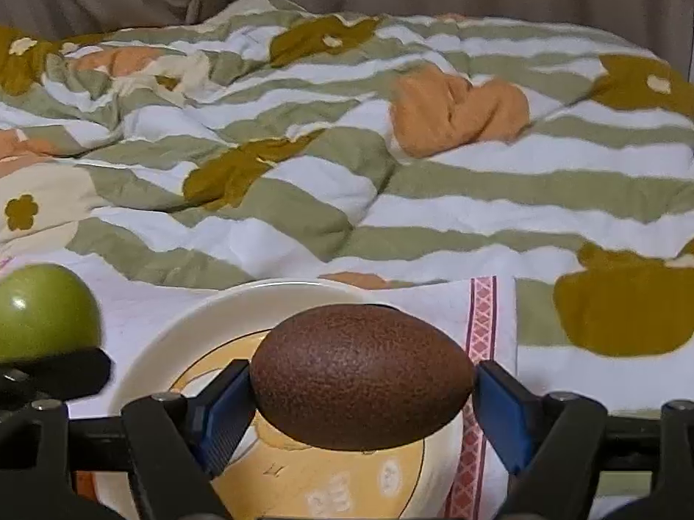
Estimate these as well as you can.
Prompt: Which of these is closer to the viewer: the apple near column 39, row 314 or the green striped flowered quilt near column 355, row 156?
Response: The apple is closer.

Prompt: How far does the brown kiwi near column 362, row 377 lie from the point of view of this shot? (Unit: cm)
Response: The camera is 12.5 cm from the brown kiwi near column 362, row 377.

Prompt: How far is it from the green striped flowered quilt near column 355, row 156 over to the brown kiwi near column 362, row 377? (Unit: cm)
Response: Best guess: 63.9 cm.

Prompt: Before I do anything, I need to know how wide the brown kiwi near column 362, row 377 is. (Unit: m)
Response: 0.038 m or so.

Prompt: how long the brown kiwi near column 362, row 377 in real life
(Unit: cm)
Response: It comes to about 5.5 cm.

